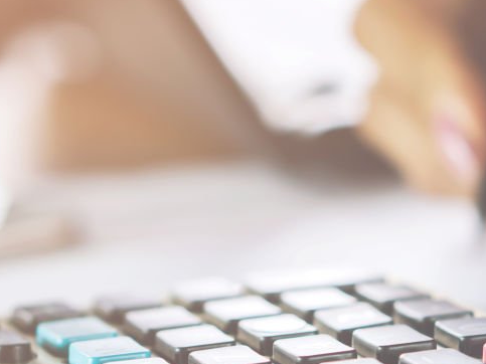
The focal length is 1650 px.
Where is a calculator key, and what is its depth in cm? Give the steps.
Pixel: (304, 281)
Edge pixels: (246, 284), (379, 276)
Size in pixels = √((379 − 246)² + (284 − 276)²) = 133 px
Actual size ≈ 2.8 cm
Distance from the camera = focal length × actual size / size in pixels = 1650 × 2.8 / 133 = 34.7 cm
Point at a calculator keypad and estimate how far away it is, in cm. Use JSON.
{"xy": [260, 345], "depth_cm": 30.2}
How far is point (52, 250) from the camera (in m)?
0.457
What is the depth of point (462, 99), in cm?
47.0
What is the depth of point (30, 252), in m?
0.453
